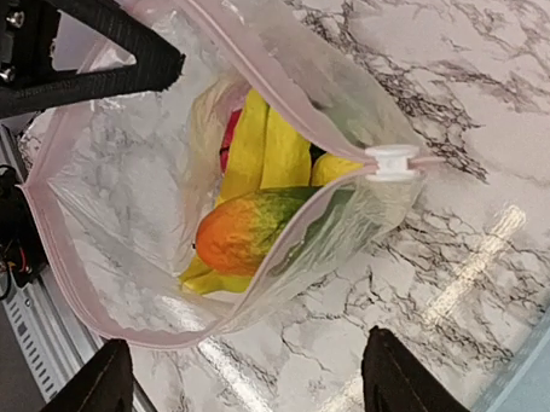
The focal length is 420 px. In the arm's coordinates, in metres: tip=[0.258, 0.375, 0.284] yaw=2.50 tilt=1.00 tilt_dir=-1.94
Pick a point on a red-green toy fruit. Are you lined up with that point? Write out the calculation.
Red-green toy fruit: pixel (239, 232)
Going straight down, the gripper lands at: (365, 348)
Error right in the image ≈ -0.050 m
Error up in the image ≈ 0.071 m
Image right, in the arm's axes = (cos(yaw), sin(yaw)) = (cos(2.50), sin(2.50)) = (-0.801, 0.598)
Image up, in the arm's axes = (-sin(yaw), cos(yaw)) = (-0.598, -0.801)
Move = error right · image right + error up · image up = -0.050 · (-0.801, 0.598) + 0.071 · (-0.598, -0.801) = (-0.002, -0.087) m
Goal = tip + move = (0.258, 0.375) + (-0.002, -0.087) = (0.256, 0.288) m
Distance to move = √((-0.002)² + (-0.087)²) = 0.087 m
Lined up (within 0.02 m)? 0.087 ≥ 0.02, so no
